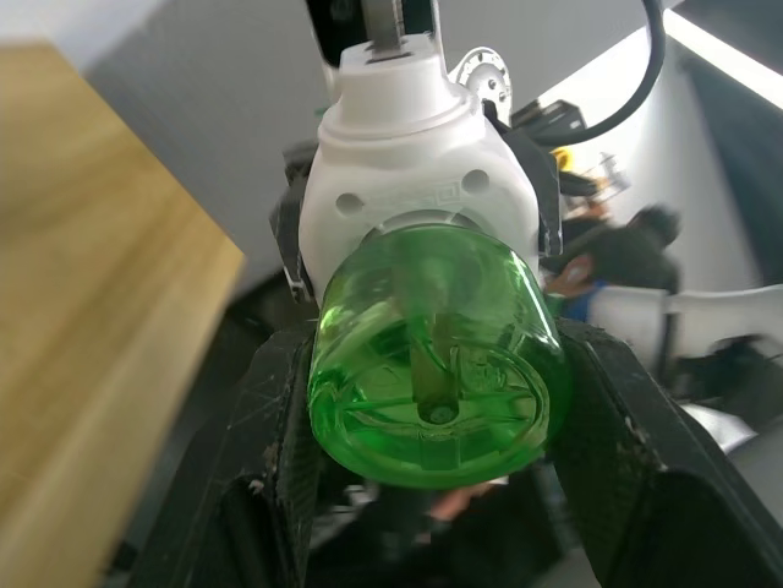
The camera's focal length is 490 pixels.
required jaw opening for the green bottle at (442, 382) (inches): 1.5
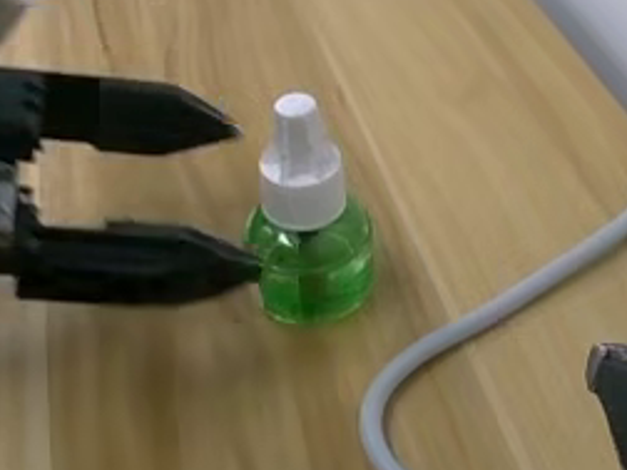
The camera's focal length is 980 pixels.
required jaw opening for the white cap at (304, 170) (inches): 1.0
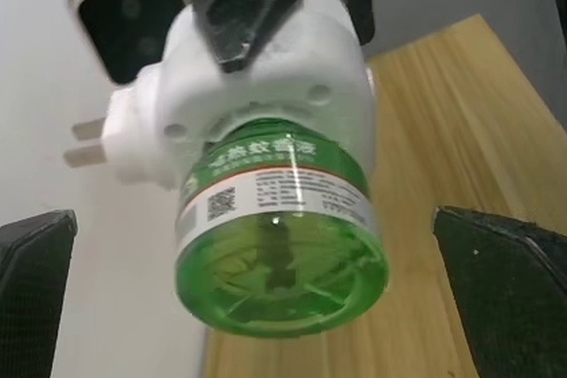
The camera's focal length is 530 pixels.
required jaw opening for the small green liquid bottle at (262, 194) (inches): 1.5
